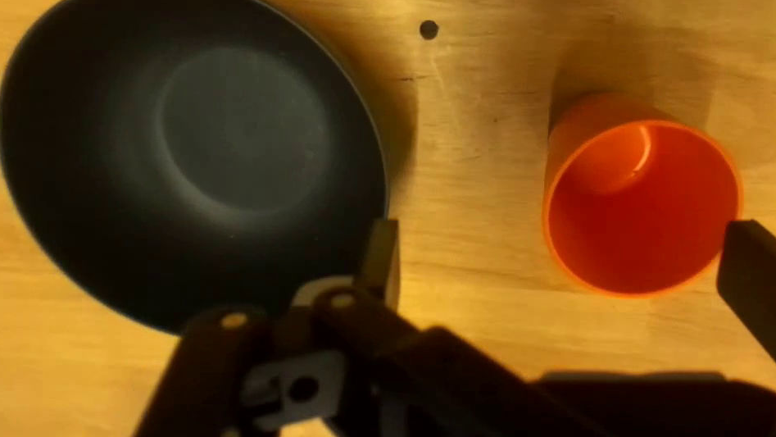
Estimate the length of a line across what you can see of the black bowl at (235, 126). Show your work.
Real span ~ 16.6 cm
Edge pixels: (27, 227), (342, 69)
Apparent span = sqrt((342 - 27)**2 + (227 - 69)**2) = 352 px
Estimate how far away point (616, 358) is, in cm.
37.2
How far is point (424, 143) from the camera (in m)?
0.325
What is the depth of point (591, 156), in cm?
31.1
